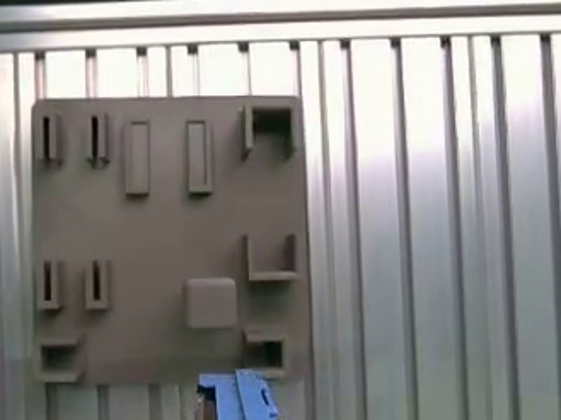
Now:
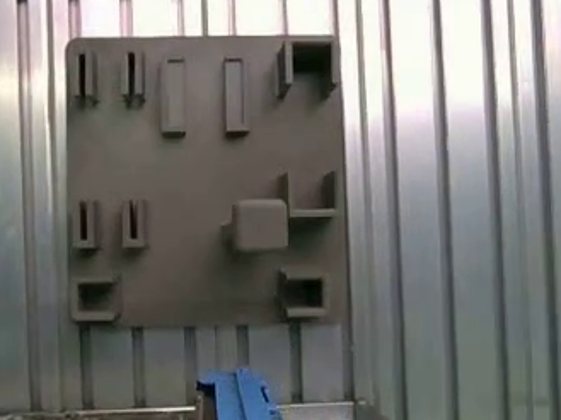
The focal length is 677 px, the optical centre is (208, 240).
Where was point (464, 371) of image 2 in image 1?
out of view
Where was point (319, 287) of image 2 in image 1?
[279, 349]
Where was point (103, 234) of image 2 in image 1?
[67, 295]
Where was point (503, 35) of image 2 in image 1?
[465, 93]
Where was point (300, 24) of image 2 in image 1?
[264, 84]
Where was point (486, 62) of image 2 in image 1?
[448, 120]
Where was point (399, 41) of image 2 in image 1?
[362, 100]
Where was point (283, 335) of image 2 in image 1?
hidden
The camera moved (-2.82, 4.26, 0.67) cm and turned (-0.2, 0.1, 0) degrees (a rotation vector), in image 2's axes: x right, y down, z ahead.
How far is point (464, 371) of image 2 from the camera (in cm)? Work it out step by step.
In image 1: out of view, so can't triangulate
Estimated depth ~ 51.6 cm
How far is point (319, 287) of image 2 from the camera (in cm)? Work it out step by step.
In image 1: (279, 349)
Lens distortion: small
Without the rotation = (279, 349) rotated by (0.2, -0.1, 0) degrees = (278, 347)
Shift in y = 347 - 287 = 60 px
Pixels from centre = 347 - 240 = 107 px
Depth = (focal length * move down - pixels from centre * move ahead) / shift = (677 * 4.26 - 107 * 0.67) / 60 = (2884.02 - 71.69) / 60 = 2812.33 / 60 = 46.9 cm
